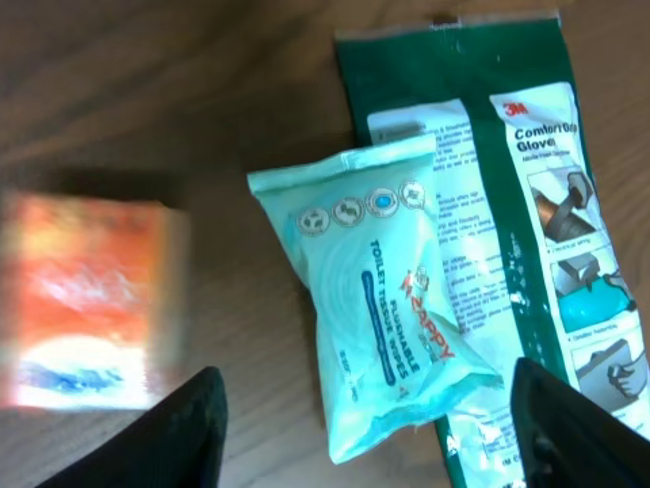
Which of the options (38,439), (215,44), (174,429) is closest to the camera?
(174,429)

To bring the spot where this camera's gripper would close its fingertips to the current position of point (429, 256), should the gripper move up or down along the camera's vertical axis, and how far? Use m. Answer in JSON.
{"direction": "up", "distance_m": 0.029}

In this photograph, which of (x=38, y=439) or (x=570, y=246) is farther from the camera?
(x=570, y=246)

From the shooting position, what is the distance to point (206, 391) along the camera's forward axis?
0.086 metres

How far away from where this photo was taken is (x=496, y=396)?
21.5 cm

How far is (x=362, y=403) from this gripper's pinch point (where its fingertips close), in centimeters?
9.2

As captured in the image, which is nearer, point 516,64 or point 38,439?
point 38,439

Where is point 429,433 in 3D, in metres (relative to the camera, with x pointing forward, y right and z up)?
(0.219, 0.053, -0.096)

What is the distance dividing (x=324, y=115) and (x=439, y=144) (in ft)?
0.193

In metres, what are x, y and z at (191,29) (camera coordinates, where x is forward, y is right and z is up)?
(0.204, -0.060, 0.098)

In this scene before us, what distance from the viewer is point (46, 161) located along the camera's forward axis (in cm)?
18.6

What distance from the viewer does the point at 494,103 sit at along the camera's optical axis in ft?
0.730

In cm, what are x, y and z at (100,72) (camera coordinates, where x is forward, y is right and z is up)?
(19.3, -9.5, 7.3)

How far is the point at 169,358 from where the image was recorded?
0.630 feet

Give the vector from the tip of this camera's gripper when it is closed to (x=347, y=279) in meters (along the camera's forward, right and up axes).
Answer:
(0.089, 0.002, 0.019)

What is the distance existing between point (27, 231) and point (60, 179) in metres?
0.037

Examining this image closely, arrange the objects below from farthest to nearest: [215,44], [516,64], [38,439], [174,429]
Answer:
[516,64]
[215,44]
[38,439]
[174,429]

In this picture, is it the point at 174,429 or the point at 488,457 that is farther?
the point at 488,457

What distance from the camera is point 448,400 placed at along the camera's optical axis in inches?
7.48

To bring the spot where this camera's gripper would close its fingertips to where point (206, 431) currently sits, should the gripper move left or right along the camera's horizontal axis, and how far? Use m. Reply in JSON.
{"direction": "left", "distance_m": 0.030}

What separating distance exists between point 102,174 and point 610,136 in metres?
0.287

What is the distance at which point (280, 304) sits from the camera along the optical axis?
20.5 centimetres

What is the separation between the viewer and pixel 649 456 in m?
0.053

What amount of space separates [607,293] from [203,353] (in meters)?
0.204

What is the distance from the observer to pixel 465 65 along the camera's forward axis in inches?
9.13

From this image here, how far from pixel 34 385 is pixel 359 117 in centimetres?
17.1

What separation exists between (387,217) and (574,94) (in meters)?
0.139
